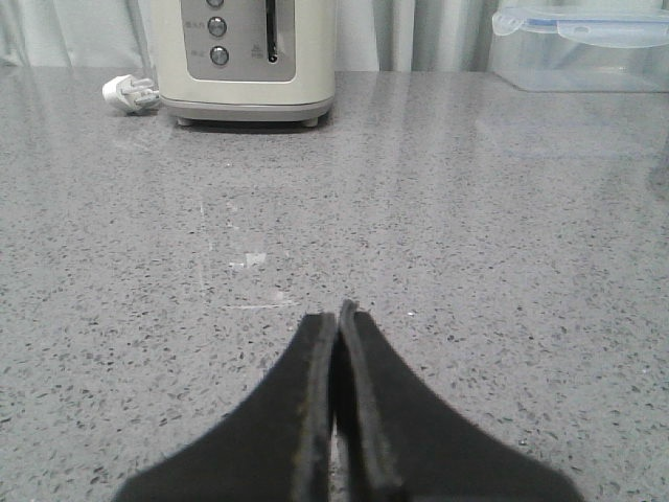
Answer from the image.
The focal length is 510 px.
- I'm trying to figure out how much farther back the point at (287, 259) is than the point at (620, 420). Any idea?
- approximately 8.4 cm
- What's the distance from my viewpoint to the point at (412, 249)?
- approximately 27.3 cm
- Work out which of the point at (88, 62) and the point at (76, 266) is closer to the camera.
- the point at (76, 266)
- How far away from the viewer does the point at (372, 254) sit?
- approximately 26.8 cm
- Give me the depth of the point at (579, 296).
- approximately 24.0 cm
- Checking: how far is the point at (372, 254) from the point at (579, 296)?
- approximately 10.0 cm
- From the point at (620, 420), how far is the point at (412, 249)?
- approximately 12.4 cm
